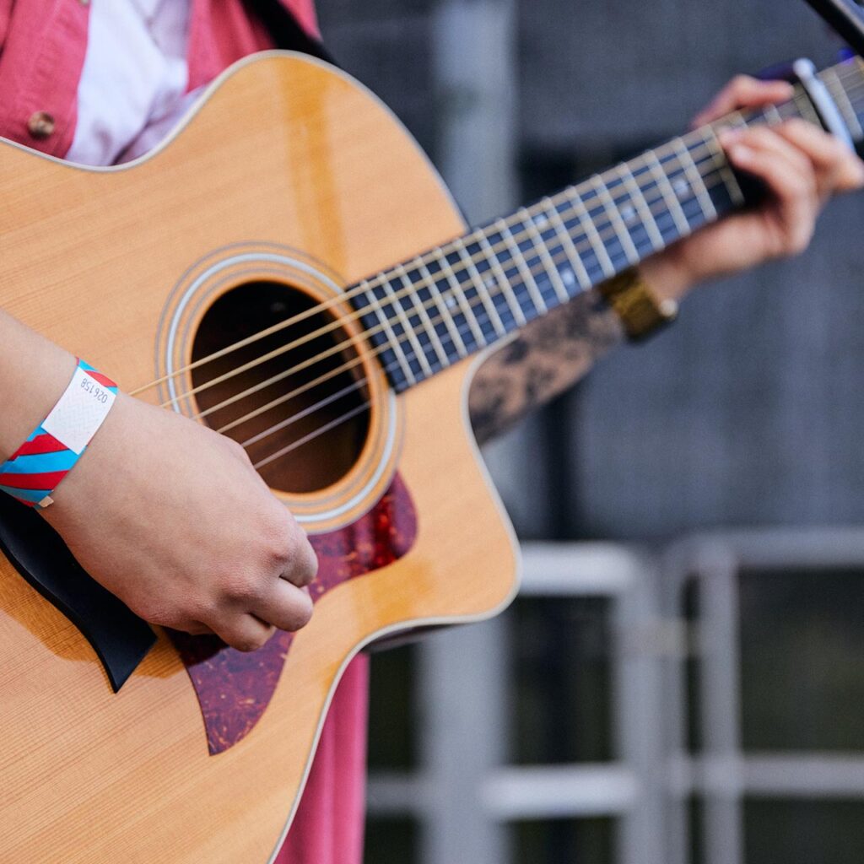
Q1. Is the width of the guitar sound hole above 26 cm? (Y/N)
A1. N

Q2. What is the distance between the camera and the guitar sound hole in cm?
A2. 77.1

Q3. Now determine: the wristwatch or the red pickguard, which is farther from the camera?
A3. wristwatch

